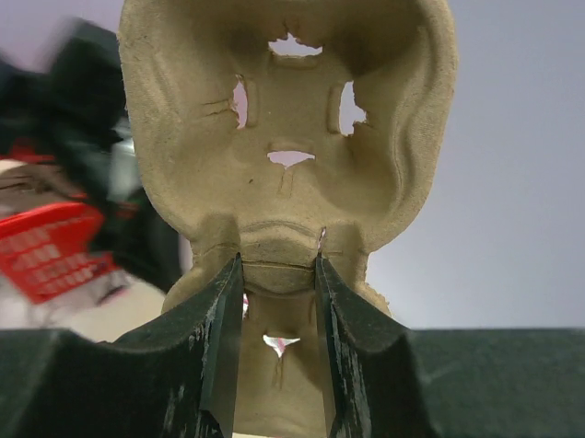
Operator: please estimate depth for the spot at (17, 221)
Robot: 0.45 m
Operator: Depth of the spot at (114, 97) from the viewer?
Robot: 0.28 m
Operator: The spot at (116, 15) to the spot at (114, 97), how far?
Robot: 0.53 m
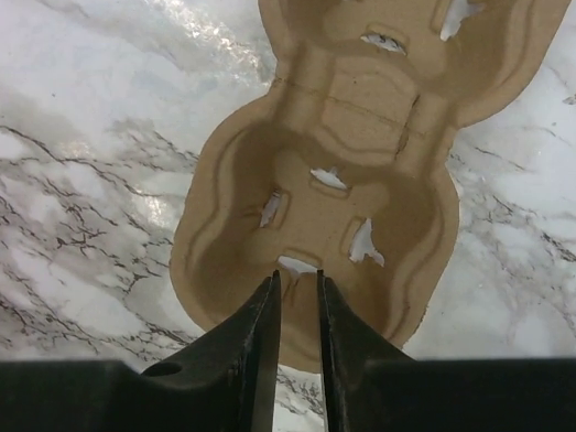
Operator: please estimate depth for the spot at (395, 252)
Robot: 0.18 m
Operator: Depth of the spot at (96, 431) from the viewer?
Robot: 0.03 m
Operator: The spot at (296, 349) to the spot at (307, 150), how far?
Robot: 0.08 m
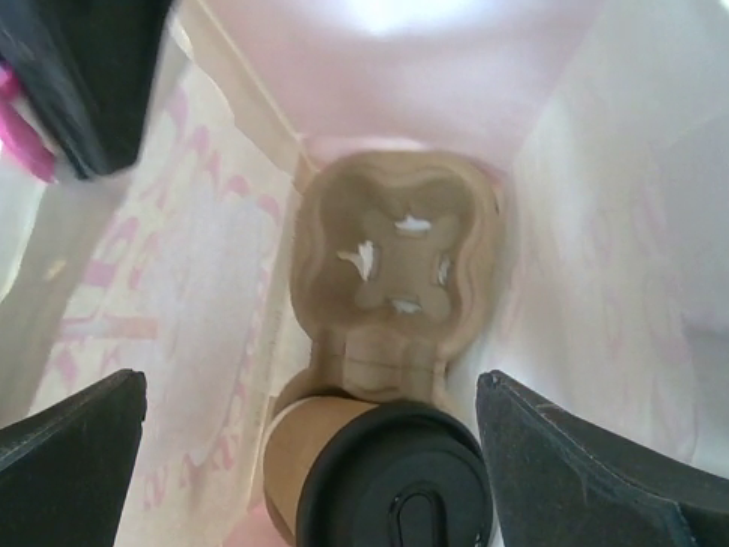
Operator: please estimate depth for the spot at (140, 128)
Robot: 0.11 m
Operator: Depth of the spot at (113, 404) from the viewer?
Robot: 0.12 m
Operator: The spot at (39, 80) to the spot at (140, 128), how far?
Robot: 0.03 m
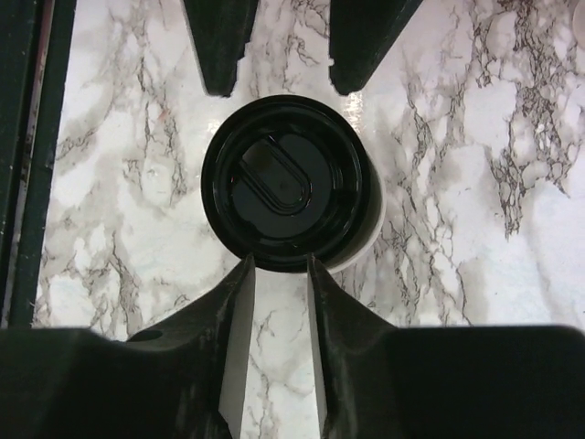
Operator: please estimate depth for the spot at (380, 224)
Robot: 0.19 m
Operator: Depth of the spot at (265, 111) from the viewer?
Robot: 0.18 m
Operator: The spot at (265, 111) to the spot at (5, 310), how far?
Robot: 0.29 m
